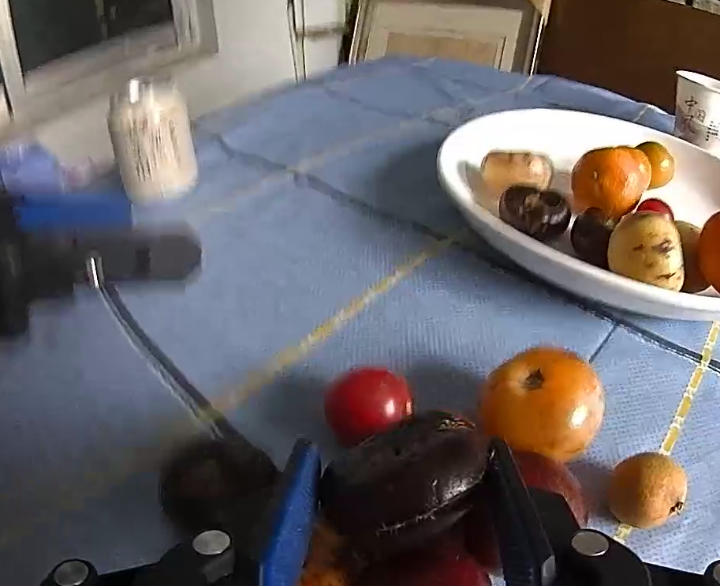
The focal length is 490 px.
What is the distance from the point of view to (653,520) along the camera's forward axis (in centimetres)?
12.7

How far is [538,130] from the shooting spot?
0.364 m

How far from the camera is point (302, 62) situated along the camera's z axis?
150.6 cm

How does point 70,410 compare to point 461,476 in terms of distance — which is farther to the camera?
point 70,410

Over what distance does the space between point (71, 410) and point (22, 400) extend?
0.127 feet

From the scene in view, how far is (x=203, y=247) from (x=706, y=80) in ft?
1.646

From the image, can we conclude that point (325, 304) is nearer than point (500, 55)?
Yes

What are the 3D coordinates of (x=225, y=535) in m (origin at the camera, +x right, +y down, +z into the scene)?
(-0.025, 0.043, 0.078)

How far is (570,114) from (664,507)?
1.114 ft

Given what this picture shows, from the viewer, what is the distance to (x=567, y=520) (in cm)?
8.0

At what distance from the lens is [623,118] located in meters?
0.478

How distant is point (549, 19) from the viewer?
1.135 meters

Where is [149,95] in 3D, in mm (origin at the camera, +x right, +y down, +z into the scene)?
(-162, -151, 325)

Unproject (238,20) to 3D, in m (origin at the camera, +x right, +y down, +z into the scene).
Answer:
(-0.382, -0.827, 1.282)

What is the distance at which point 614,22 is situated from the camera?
1.020m

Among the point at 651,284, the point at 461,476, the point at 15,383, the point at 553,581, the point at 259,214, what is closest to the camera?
the point at 553,581

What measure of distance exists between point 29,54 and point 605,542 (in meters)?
1.451

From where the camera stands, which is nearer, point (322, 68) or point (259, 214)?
point (259, 214)

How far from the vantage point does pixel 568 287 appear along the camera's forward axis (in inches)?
8.62

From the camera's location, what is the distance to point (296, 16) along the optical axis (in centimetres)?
139.9

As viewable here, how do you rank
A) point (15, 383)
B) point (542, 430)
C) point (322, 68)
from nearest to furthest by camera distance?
point (542, 430) → point (15, 383) → point (322, 68)

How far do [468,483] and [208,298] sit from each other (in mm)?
196

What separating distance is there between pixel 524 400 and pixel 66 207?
0.216 m
